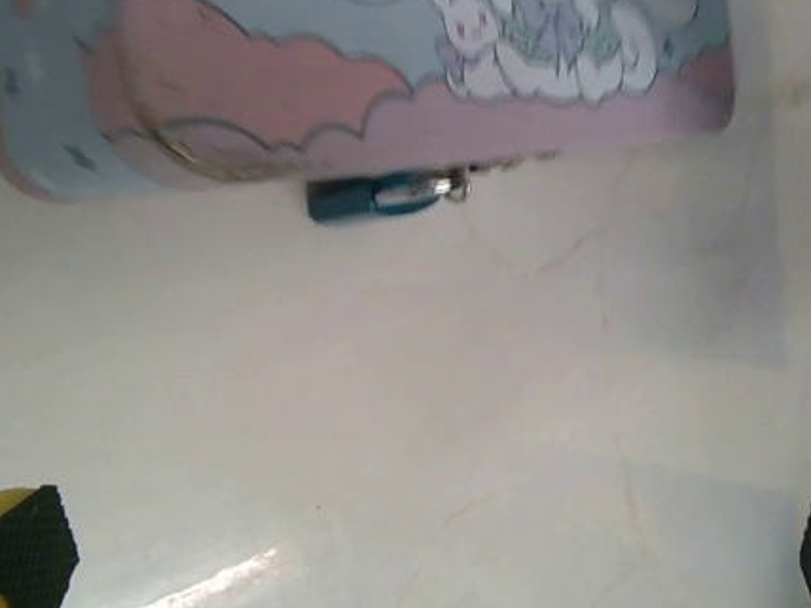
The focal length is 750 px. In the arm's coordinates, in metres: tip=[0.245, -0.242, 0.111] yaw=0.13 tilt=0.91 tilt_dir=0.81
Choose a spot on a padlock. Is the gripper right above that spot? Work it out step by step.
Padlock: at (379, 196)
Where the gripper would land: (120, 434)
Gap right in the picture ≈ 0.057 m
Gap up in the picture ≈ 0.056 m
Picture right, in the arm's axes = (cos(yaw), sin(yaw)) = (cos(0.13), sin(0.13)) = (0.992, 0.130)
Picture up, in the arm's axes = (-sin(yaw), cos(yaw)) = (-0.130, 0.992)
Move = gap right × picture right + gap up × picture up = 0.057 × (0.992, 0.130) + 0.056 × (-0.130, 0.992) = (0.049, 0.063) m
New position = tip + move = (0.245, -0.242) + (0.049, 0.063) = (0.294, -0.179) m
Distance to move = √(0.049² + 0.063²) = 0.080 m
Lined up (within 0.02 m)? 0.080 ≥ 0.02, so no
